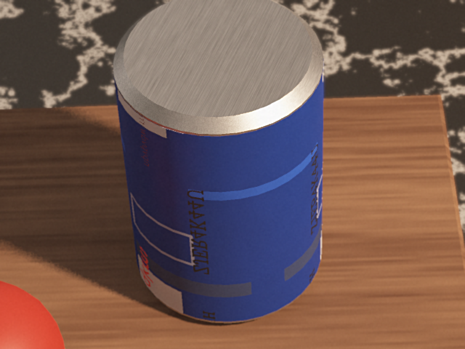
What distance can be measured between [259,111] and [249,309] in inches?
3.89

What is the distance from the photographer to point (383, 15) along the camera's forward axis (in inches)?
65.16

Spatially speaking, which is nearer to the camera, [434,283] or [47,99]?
[434,283]

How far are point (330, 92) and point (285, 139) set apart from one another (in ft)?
3.490

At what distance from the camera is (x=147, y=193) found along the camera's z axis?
54.1 cm

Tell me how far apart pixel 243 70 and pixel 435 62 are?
1.105 meters

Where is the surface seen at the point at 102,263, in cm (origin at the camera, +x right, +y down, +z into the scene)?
(-5.2, 3.6, 60.4)

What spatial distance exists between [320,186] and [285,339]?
61 mm

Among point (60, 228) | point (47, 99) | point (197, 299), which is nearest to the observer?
point (197, 299)

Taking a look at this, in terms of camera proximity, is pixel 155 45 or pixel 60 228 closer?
pixel 155 45

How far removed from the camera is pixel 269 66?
519 mm

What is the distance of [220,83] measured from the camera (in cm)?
51.4

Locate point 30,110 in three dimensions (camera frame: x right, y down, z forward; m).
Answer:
(-0.089, -0.028, 0.667)

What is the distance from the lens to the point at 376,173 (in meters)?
0.634

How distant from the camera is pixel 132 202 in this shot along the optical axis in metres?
0.561

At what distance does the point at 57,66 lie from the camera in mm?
1616

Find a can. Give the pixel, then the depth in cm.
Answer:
(223, 154), 50.9 cm

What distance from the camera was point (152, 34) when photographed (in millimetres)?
532
